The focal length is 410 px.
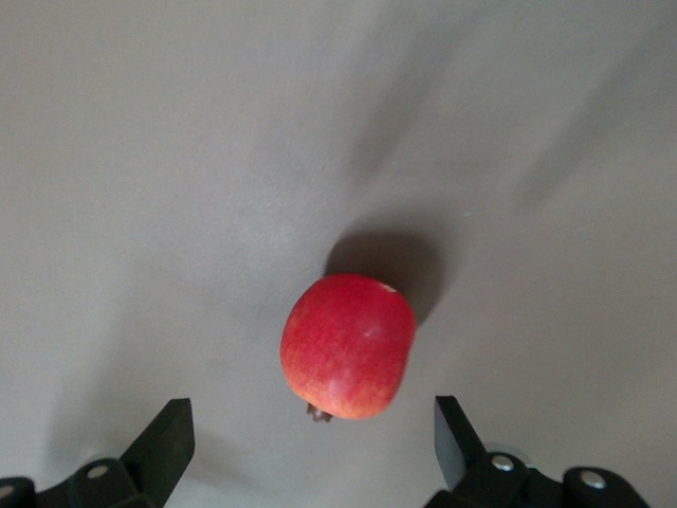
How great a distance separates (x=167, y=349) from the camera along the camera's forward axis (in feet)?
1.01

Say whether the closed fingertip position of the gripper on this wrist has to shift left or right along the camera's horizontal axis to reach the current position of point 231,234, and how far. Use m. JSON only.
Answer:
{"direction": "left", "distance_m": 0.056}

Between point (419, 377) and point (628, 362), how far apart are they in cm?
12.9

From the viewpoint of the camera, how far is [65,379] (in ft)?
1.14

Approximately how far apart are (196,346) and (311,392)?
13.4 cm

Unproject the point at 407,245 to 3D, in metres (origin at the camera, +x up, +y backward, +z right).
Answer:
(0.006, -0.234, 0.038)

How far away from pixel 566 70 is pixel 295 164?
0.445 ft

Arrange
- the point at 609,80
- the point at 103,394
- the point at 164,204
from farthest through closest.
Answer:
the point at 103,394
the point at 164,204
the point at 609,80

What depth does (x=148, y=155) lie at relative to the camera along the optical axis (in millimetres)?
233

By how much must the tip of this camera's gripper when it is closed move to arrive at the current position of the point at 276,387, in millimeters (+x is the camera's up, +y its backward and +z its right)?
(-41, -148, -38)

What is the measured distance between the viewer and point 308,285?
0.26 m

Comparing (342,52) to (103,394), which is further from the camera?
(103,394)

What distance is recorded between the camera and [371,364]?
20.1 cm

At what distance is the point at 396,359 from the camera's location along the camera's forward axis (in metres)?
0.21

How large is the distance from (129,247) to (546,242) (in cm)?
25.5

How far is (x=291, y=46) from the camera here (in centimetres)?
19.3

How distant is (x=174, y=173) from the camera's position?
23.6 cm

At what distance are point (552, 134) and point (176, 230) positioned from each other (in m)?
0.22

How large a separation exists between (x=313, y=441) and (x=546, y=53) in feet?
1.01

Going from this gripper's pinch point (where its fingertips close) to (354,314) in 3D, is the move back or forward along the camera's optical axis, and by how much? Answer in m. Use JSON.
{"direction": "forward", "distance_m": 0.039}

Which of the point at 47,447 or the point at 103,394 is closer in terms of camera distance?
the point at 103,394

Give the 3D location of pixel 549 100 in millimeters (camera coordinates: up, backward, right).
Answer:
(72, -187, 96)

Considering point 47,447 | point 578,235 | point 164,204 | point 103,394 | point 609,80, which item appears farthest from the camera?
point 47,447

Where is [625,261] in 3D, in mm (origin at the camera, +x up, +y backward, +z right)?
(-3, -219, 154)

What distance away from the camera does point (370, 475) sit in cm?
34.2

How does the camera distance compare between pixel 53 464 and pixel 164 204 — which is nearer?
pixel 164 204

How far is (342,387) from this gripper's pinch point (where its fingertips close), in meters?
0.04
